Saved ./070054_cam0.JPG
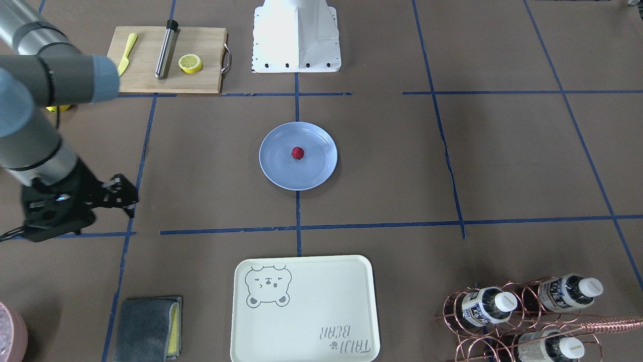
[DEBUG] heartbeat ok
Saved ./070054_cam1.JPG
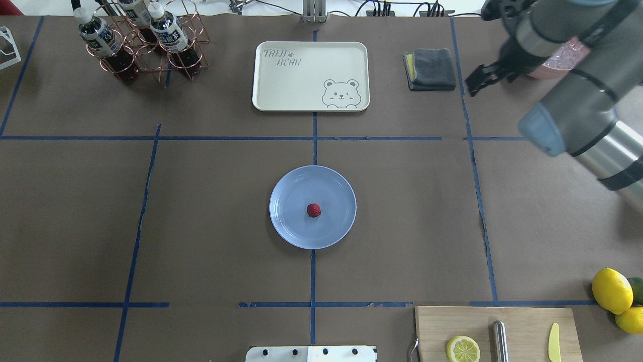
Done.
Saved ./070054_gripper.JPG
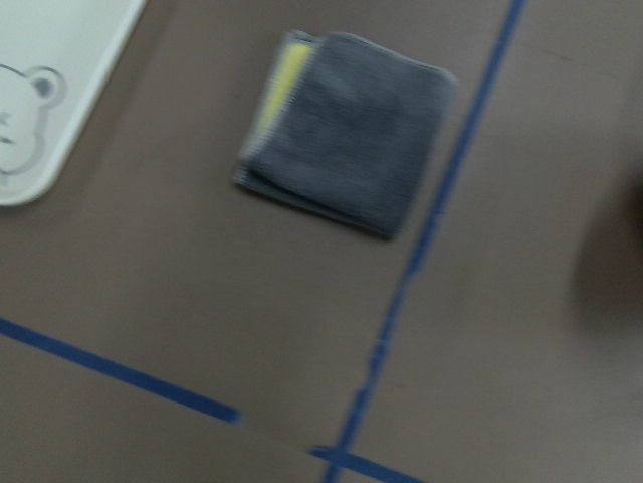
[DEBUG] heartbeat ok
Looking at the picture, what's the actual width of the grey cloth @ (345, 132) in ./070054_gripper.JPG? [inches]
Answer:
Somewhere near 4.9 inches.
